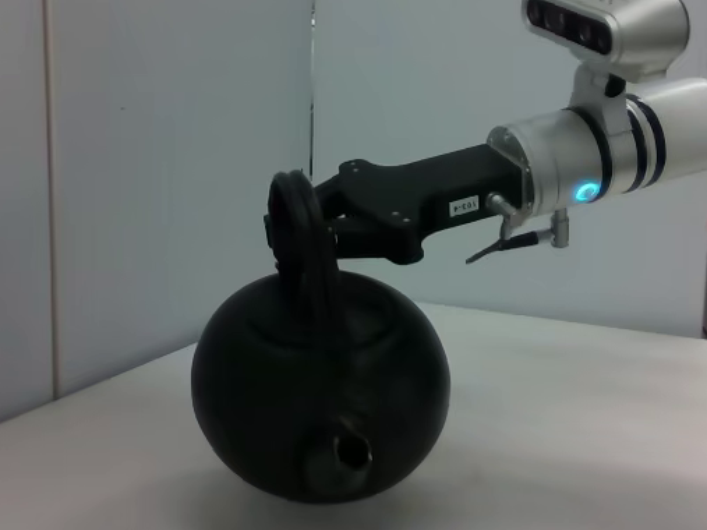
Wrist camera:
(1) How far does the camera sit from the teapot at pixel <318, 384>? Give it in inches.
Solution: Depth: 14.8in.
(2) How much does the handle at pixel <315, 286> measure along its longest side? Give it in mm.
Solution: I make the handle at pixel <315, 286> about 81mm.
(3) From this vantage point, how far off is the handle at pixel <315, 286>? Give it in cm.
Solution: Around 38.5cm.
